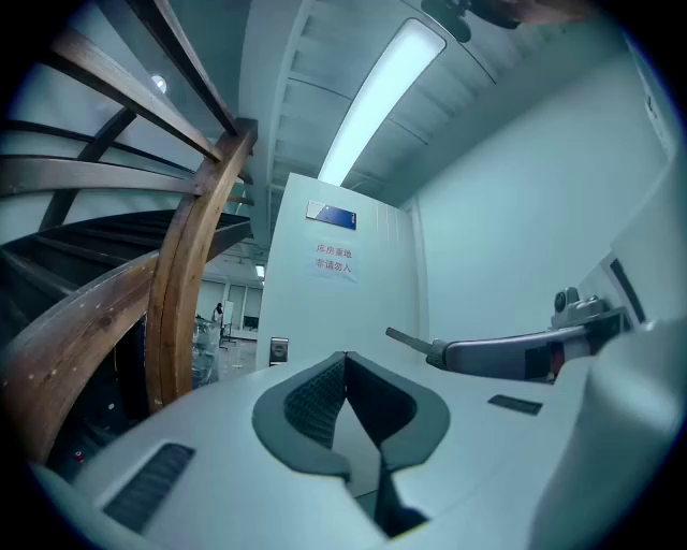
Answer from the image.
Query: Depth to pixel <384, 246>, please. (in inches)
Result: 37.2 in.
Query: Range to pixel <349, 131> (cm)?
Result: 74.5 cm.
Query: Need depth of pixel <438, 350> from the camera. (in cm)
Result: 12.1 cm.
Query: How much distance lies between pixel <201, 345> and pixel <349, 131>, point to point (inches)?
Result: 66.3 in.
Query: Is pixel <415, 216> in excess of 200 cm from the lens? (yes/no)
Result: No.
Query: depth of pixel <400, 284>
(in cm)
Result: 93.3 cm.
